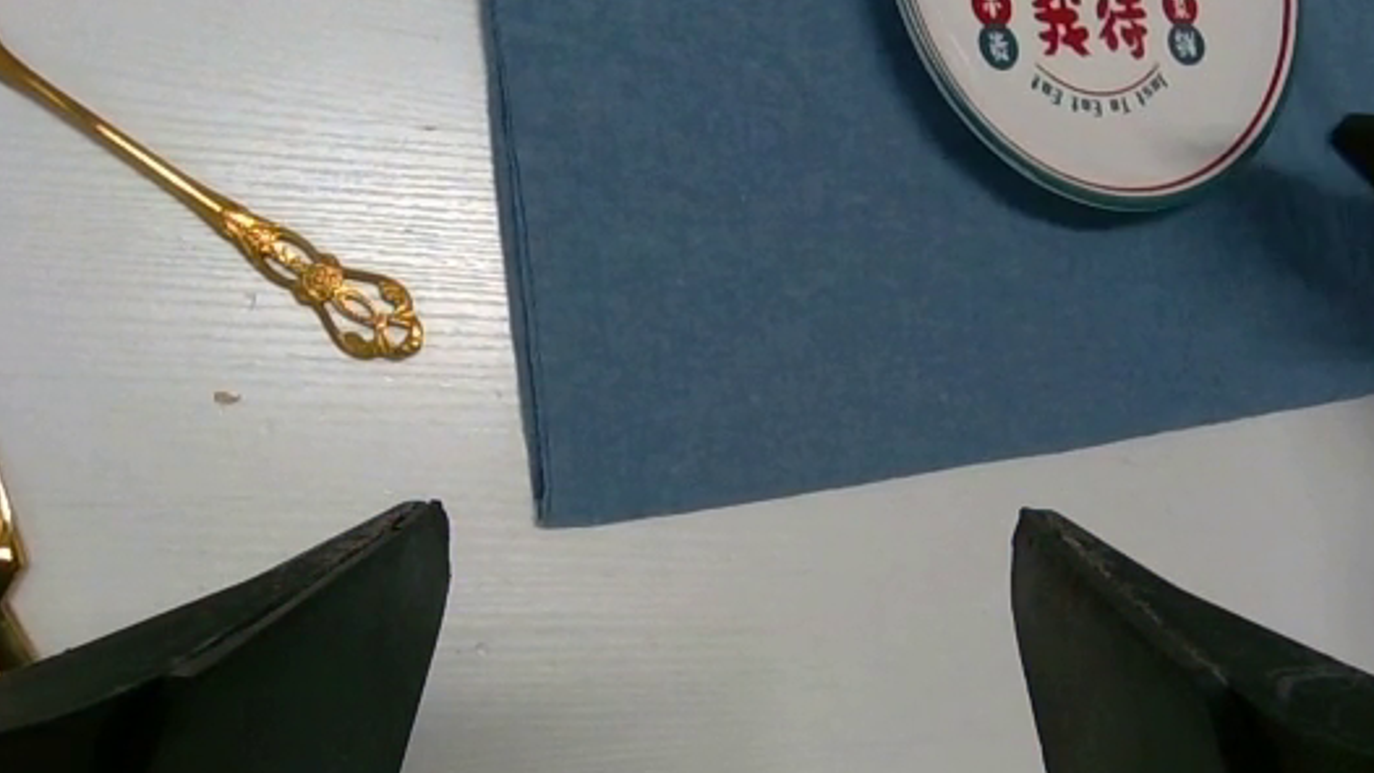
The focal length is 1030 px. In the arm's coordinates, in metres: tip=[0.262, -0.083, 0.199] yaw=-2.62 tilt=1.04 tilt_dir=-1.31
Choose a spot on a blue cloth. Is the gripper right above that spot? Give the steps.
Blue cloth: pixel (790, 288)
Where the gripper would land: (506, 523)
Error right in the picture ≈ 0.094 m
Error up in the picture ≈ 0.082 m
Picture right, in the arm's axes = (cos(yaw), sin(yaw)) = (cos(-2.62), sin(-2.62)) = (-0.867, -0.498)
Picture up, in the arm's axes = (-sin(yaw), cos(yaw)) = (0.498, -0.867)
Move = error right × picture right + error up × picture up = 0.094 × (-0.867, -0.498) + 0.082 × (0.498, -0.867) = (-0.041, -0.118) m
Target = tip + move = (0.262, -0.083) + (-0.041, -0.118) = (0.221, -0.201) m
Length of the move = √((-0.041)² + (-0.118)²) = 0.125 m
Lined up (within 0.02 m)? 0.125 ≥ 0.02, so no
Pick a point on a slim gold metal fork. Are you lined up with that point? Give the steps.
Slim gold metal fork: pixel (367, 312)
Where the gripper would land: (506, 523)
Error right in the picture ≈ -0.044 m
Error up in the picture ≈ 0.063 m
Picture right, in the arm's axes = (cos(yaw), sin(yaw)) = (cos(-2.62), sin(-2.62)) = (-0.867, -0.498)
Picture up, in the arm's axes = (-sin(yaw), cos(yaw)) = (0.498, -0.867)
Move = error right × picture right + error up × picture up = -0.044 × (-0.867, -0.498) + 0.063 × (0.498, -0.867) = (0.070, -0.033) m
Target = tip + move = (0.262, -0.083) + (0.070, -0.033) = (0.332, -0.116) m
Length of the move = √(0.070² + (-0.033)²) = 0.077 m
Lined up (within 0.02 m)? 0.077 ≥ 0.02, so no
